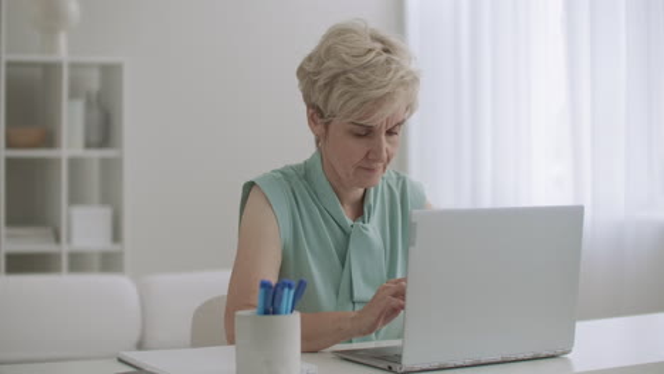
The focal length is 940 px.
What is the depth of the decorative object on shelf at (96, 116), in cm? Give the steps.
Edges: (97, 90), (97, 148)
Physical span across the view ≈ 25.1 cm
Apparent span = 148 - 90 = 58 px
Distance = focal length · physical span / apparent span = 940 · 25.1 / 58 = 406.8 cm
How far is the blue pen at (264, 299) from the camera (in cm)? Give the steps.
Edges: (267, 280), (263, 315)
Physical span across the view ≈ 4.6 cm
Apparent span = √((267 - 263)² + (315 - 280)²) = 35 px
Distance = focal length · physical span / apparent span = 940 · 4.6 / 35 = 123.5 cm
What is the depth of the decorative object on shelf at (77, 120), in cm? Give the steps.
Edges: (76, 98), (76, 148)
Physical span across the view ≈ 21.4 cm
Apparent span = 148 - 98 = 50 px
Distance = focal length · physical span / apparent span = 940 · 21.4 / 50 = 402.3 cm
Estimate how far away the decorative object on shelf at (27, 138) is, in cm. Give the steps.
Edges: (6, 136), (47, 136)
Physical span across the view ≈ 18.0 cm
Apparent span = 47 - 6 = 41 px
Distance = focal length · physical span / apparent span = 940 · 18.0 / 41 = 412.7 cm
